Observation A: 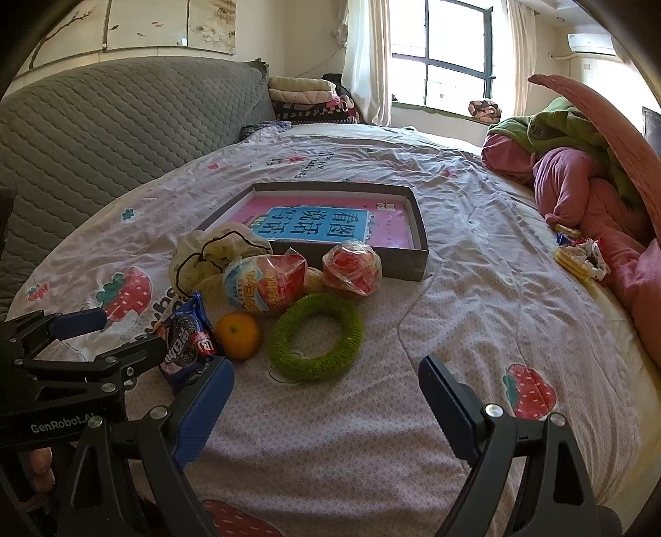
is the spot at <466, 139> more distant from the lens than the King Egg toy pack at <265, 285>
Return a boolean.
true
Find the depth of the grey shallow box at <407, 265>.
By my estimate, the grey shallow box at <407, 265> is 25.8 centimetres from the camera.
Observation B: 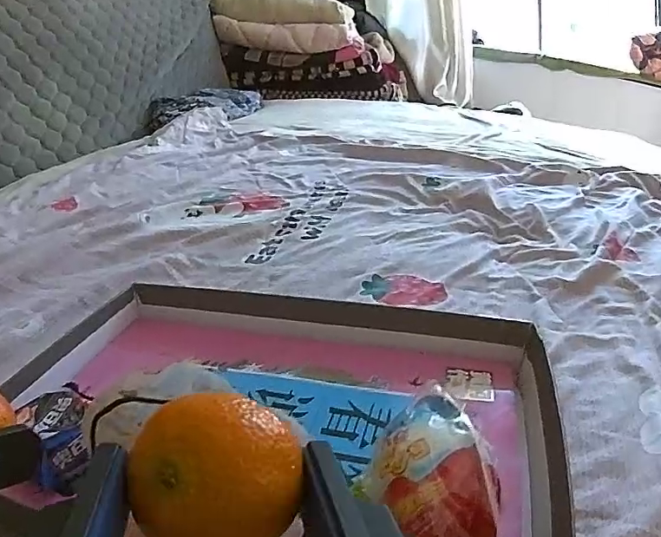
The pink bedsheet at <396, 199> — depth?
Seen from the camera, the pink bedsheet at <396, 199> lies at a depth of 67.6 centimetres.
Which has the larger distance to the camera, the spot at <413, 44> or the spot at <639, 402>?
Of the spot at <413, 44> and the spot at <639, 402>, the camera is farther from the spot at <413, 44>.
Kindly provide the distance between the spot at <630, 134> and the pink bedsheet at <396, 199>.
The vector from the spot at <630, 134> to the pink bedsheet at <396, 199> has a length of 251.5 centimetres.
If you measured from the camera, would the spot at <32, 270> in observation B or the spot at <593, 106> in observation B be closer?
Between the spot at <32, 270> in observation B and the spot at <593, 106> in observation B, the one more in the foreground is the spot at <32, 270> in observation B.
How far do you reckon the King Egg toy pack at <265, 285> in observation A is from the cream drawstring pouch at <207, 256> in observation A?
Measured point to point, the King Egg toy pack at <265, 285> in observation A and the cream drawstring pouch at <207, 256> in observation A are 9.4 centimetres apart.
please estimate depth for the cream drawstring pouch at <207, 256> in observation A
By my estimate, the cream drawstring pouch at <207, 256> in observation A is 24.2 centimetres from the camera.
